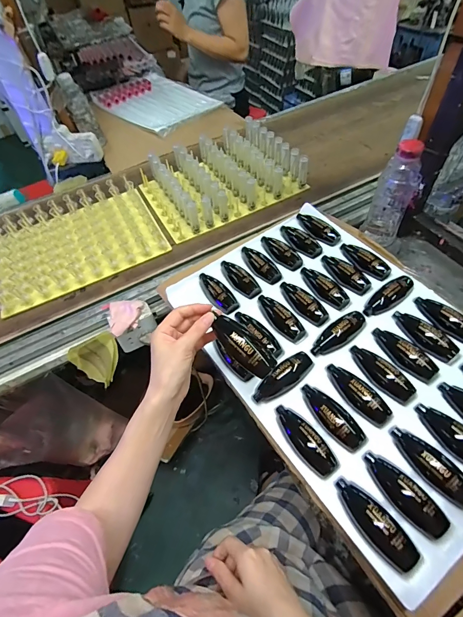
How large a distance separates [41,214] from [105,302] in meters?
0.33

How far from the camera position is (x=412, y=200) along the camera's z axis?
608 mm

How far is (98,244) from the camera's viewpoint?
2.573ft

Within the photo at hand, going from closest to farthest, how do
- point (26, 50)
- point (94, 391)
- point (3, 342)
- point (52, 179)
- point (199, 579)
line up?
point (199, 579) < point (3, 342) < point (26, 50) < point (52, 179) < point (94, 391)

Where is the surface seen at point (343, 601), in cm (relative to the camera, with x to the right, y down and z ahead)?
(15.9, 41.7, 46.4)

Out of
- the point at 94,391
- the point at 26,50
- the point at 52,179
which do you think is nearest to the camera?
the point at 26,50

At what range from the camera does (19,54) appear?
0.82m

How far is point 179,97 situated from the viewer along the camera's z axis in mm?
1198

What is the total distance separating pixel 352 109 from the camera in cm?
112.1

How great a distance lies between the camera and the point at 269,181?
841 millimetres

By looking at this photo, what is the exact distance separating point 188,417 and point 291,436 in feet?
2.48

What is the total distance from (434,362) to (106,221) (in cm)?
77.0

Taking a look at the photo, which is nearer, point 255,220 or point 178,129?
point 255,220

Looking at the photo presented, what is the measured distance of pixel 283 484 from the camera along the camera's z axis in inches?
27.38

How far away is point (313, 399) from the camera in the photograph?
0.48 meters

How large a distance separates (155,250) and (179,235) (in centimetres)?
7.2

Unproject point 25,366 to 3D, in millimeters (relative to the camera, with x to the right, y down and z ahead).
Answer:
(-410, 115, 649)

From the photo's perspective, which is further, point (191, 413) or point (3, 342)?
point (191, 413)

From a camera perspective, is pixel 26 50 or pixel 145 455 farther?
pixel 26 50

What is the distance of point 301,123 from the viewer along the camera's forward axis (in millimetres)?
1074

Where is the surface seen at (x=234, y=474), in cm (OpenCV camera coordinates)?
(1.0, 60.3, 118.5)

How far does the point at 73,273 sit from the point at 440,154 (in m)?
0.75

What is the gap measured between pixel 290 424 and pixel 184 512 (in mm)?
907
